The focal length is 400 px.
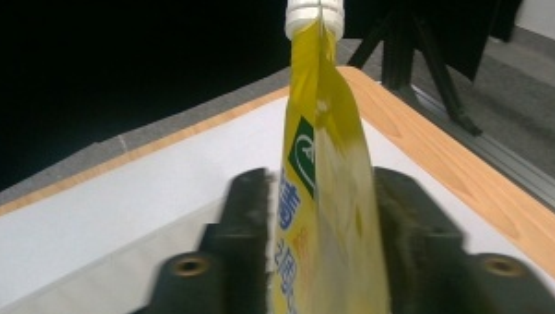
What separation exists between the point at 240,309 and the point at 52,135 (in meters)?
1.258

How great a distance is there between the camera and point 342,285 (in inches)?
3.14

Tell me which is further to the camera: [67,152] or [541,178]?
[67,152]

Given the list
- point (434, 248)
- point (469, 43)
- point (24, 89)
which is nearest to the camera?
point (434, 248)

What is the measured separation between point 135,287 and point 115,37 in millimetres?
947

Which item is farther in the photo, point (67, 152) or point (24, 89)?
point (67, 152)

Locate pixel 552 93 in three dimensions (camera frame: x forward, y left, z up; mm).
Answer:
(1371, -949, 219)

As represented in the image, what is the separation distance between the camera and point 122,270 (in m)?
0.304

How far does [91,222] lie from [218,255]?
1.039 ft

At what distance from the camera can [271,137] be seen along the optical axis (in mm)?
402

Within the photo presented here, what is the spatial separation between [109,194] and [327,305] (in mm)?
337

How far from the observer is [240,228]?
0.080 meters

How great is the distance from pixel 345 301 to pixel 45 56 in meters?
1.154

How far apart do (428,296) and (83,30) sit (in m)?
1.142

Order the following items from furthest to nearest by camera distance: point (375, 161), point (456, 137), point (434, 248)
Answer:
point (456, 137) > point (375, 161) > point (434, 248)

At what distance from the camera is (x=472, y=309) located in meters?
0.061

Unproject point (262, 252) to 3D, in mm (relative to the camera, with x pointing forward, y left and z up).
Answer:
(78, 3, -19)

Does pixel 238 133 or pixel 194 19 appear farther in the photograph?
pixel 194 19

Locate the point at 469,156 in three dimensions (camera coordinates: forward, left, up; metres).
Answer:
(0.370, -0.179, 0.001)

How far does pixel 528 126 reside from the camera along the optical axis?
50.13 inches

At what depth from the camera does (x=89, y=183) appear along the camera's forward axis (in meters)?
0.386

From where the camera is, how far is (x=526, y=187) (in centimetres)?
109.9

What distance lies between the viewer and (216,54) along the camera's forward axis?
1.254 m
